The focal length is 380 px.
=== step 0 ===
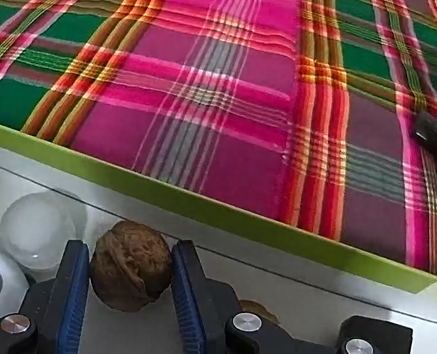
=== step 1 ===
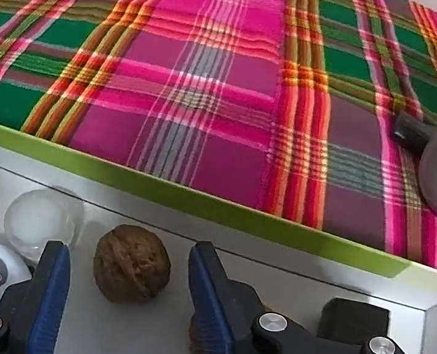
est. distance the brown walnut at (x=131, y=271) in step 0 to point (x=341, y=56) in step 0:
7.8 inches
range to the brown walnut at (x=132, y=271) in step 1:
4.9 inches
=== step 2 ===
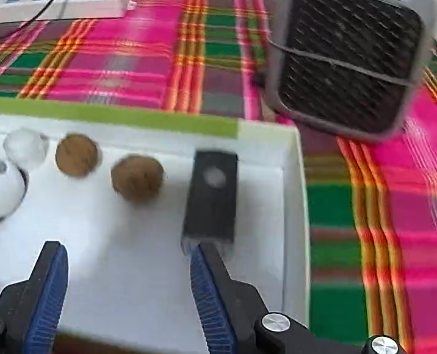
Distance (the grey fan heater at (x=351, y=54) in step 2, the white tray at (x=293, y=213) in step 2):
4.5 inches
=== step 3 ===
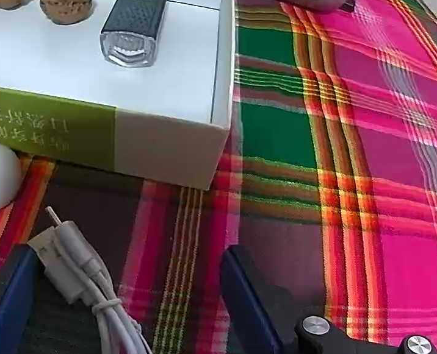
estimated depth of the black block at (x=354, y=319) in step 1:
4.9 inches
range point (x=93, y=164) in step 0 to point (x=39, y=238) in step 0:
1.3 inches
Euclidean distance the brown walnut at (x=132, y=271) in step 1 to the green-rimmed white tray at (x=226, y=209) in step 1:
1.5 inches
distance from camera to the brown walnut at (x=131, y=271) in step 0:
4.3 inches
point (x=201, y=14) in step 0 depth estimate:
9.3 inches
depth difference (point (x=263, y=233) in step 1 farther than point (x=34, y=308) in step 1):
2.3 inches
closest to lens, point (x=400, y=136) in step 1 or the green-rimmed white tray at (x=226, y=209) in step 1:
the green-rimmed white tray at (x=226, y=209) in step 1
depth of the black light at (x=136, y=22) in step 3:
6.6 inches
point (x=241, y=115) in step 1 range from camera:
8.0 inches
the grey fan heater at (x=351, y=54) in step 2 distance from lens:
9.2 inches
